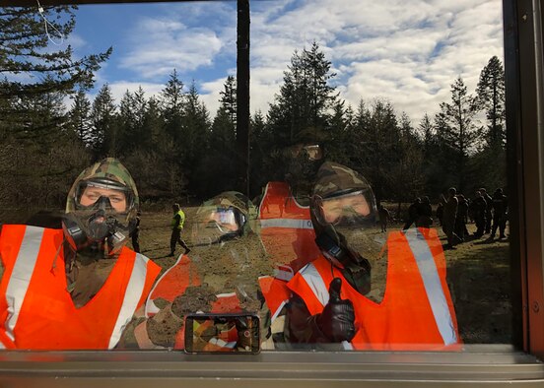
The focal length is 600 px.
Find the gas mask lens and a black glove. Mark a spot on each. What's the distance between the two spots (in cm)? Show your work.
Gas mask lens: at (348, 209), depth ≈ 200.4 cm
Black glove: at (337, 315), depth ≈ 195.2 cm
Offset in the image plane ≈ 34.9 cm
Depth offset = 200.4 - 195.2 = 5.2 cm
Distance = √(offset in the image plane² + depth offset²) = √(34.9² + 5.2²) = 35.3 cm
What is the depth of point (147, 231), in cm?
196.8
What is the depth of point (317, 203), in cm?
199.9
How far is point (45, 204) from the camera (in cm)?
195.8
